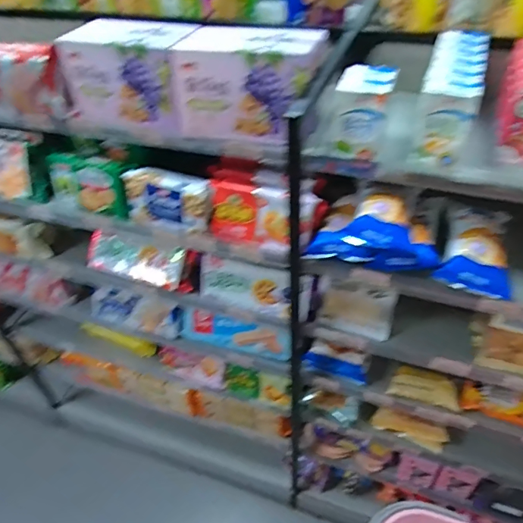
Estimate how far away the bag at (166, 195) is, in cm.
82.9
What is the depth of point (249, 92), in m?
0.662
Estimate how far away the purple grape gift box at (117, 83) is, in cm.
77.5
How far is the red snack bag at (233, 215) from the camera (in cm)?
79.5
